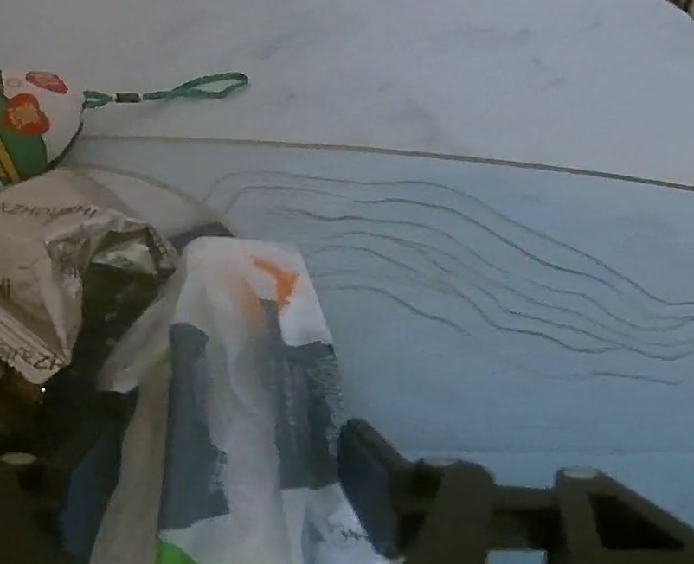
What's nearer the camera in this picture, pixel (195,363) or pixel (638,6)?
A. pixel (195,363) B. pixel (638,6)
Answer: A
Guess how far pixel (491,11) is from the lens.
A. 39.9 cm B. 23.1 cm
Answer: A
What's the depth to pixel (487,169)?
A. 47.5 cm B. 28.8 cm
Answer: B
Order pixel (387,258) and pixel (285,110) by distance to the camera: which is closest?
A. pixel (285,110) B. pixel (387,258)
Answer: B
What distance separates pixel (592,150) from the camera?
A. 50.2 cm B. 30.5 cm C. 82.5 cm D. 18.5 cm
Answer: B
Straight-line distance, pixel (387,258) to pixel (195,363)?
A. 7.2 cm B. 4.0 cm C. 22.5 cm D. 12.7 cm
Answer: D
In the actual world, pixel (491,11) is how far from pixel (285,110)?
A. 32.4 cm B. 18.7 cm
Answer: B
